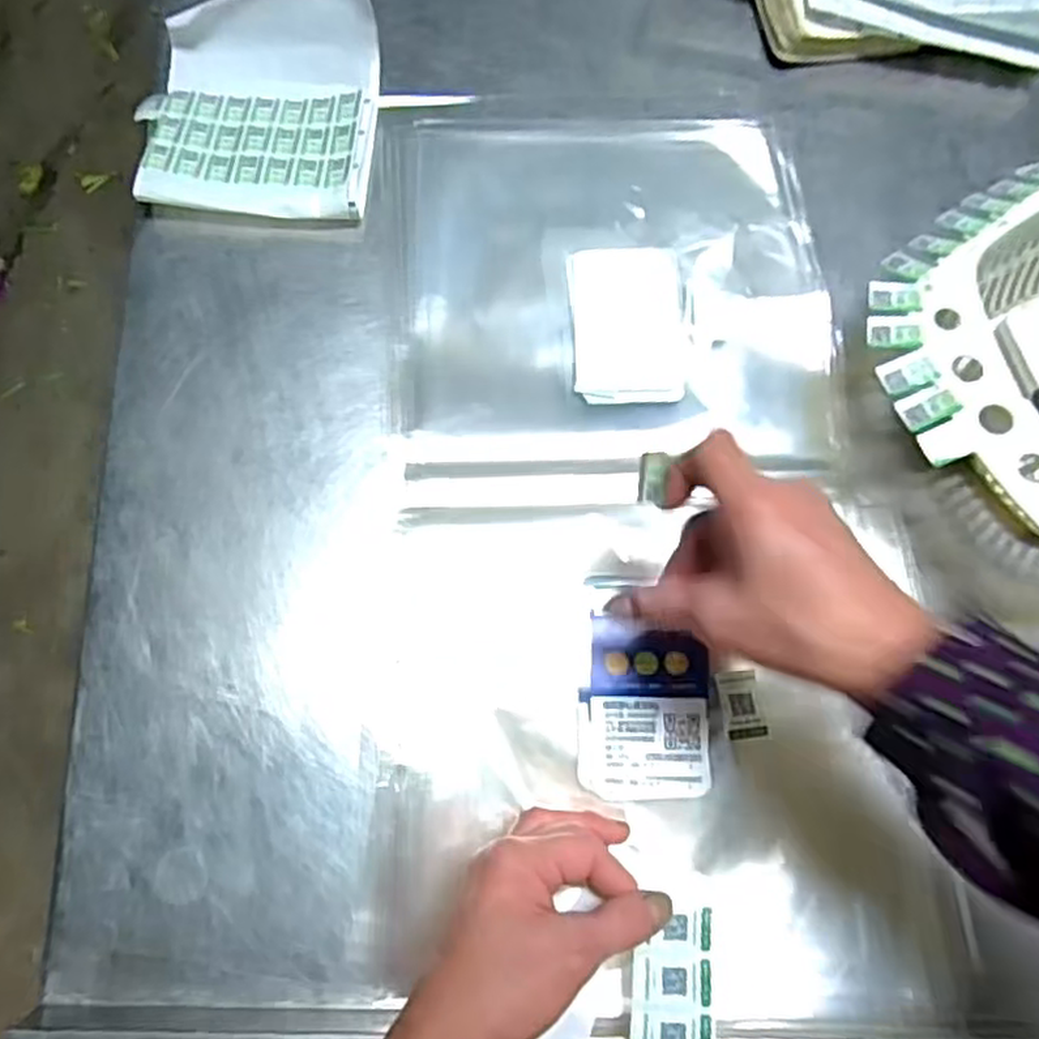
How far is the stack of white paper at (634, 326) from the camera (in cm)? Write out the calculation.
Endpoints: (627, 248), (627, 405)
True span ≈ 9.8 cm
Span in pixels = 405 − 248 = 157 px
Focal length ≈ 800 px
Distance = focal length × true span ÷ span in pixels = 800 × 9.8 ÷ 157 = 49.9 cm
